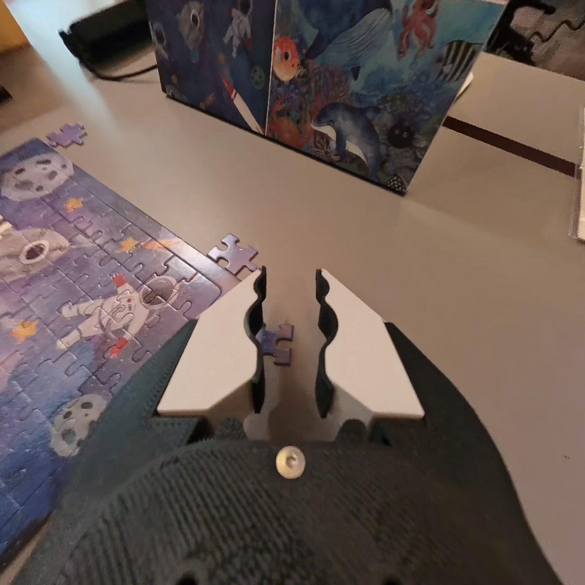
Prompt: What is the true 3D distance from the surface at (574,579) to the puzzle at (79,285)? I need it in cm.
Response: About 33 cm.

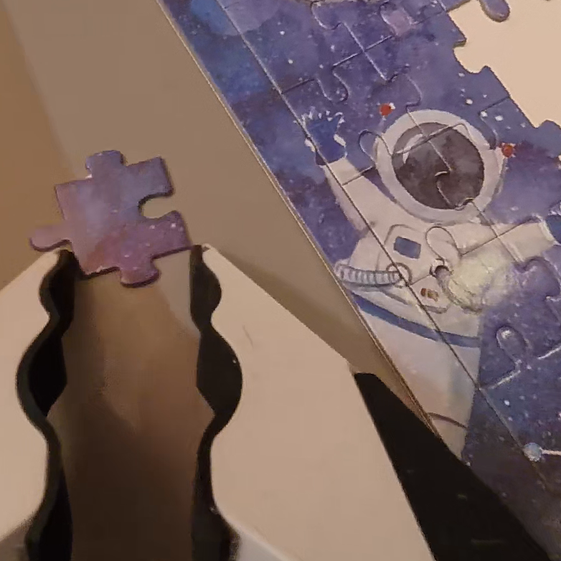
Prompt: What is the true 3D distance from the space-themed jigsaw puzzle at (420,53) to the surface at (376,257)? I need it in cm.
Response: About 6 cm.

